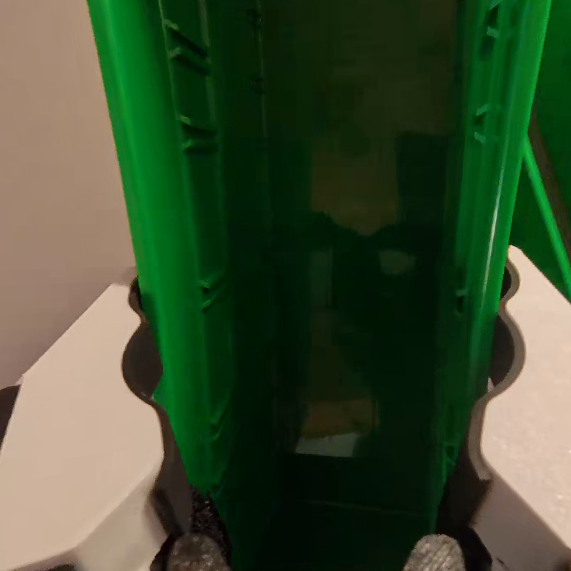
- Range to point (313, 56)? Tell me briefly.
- Looking through the camera, point (313, 56) is about 18.7 centimeters away.
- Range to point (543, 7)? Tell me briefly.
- Looking through the camera, point (543, 7) is about 9.6 centimeters away.
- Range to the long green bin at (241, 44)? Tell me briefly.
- Looking through the camera, the long green bin at (241, 44) is about 17.7 centimeters away.
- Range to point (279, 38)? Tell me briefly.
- Looking through the camera, point (279, 38) is about 18.8 centimeters away.
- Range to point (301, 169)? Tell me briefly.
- Looking through the camera, point (301, 169) is about 19.9 centimeters away.
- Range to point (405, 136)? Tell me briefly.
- Looking through the camera, point (405, 136) is about 18.4 centimeters away.
